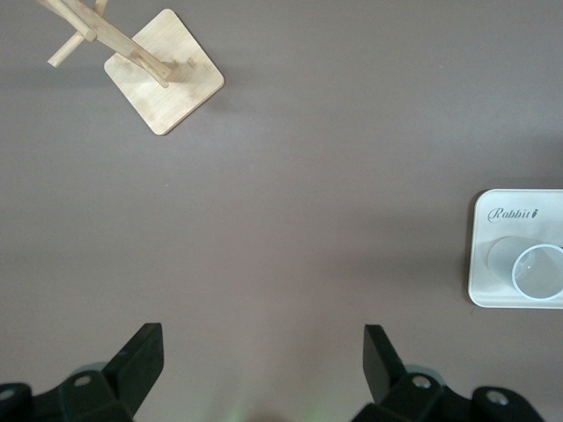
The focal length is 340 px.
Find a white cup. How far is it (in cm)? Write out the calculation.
Position in the image: (530, 267)
Opposite edges: (525, 238), (525, 296)
Size in the image = 296 − 238 = 58 px
Real size ≈ 9.7 cm
Distance from the camera = focal length × real size / size in the image = 340 × 9.7 / 58 = 56.9 cm
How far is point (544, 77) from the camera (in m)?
0.583
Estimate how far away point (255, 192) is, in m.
0.633
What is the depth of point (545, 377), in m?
0.656
